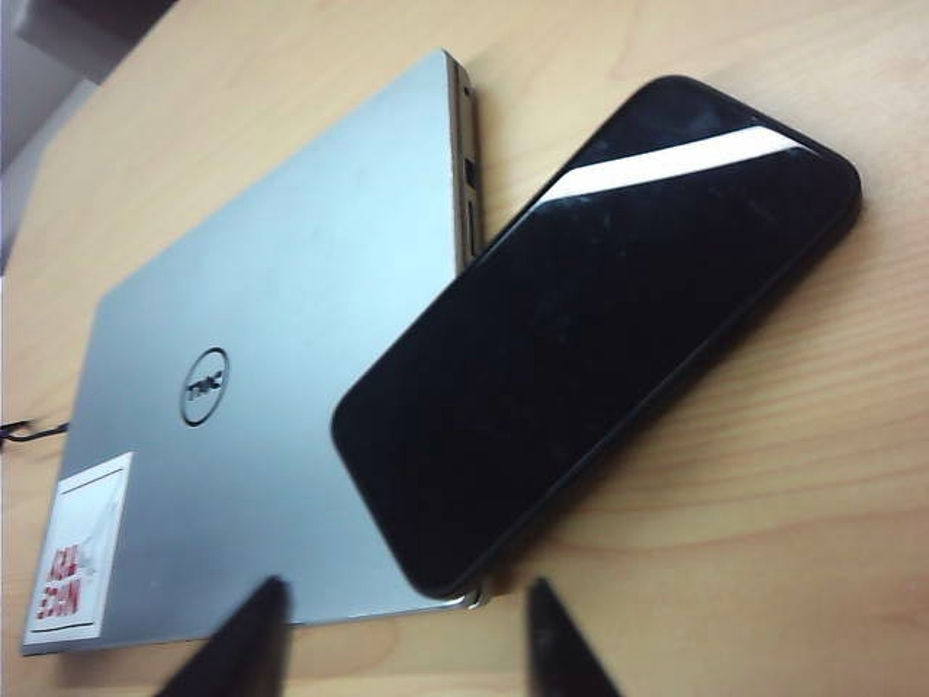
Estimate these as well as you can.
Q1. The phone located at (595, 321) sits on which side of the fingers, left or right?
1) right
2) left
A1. 1

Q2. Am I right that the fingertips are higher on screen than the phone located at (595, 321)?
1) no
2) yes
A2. 1

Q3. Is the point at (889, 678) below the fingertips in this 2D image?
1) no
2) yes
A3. 2

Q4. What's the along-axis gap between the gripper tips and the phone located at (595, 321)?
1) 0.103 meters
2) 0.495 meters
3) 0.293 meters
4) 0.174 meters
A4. 1

